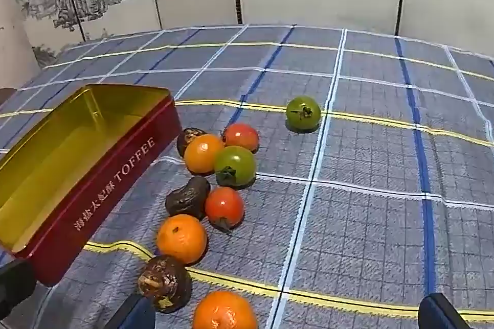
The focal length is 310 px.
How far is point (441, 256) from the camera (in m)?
0.22
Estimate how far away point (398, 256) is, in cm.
23.0
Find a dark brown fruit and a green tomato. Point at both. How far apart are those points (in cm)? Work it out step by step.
Dark brown fruit: pixel (165, 281), depth ~ 19.4 cm
Green tomato: pixel (236, 165), depth ~ 26.0 cm
Difference across the image ~ 9.2 cm
Depth difference = 26.0 - 19.4 = 6.6 cm
Total distance = sqrt(difference across the image**2 + depth difference**2) = sqrt(9.2**2 + 6.6**2) = 11.3 cm
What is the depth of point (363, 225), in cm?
25.1
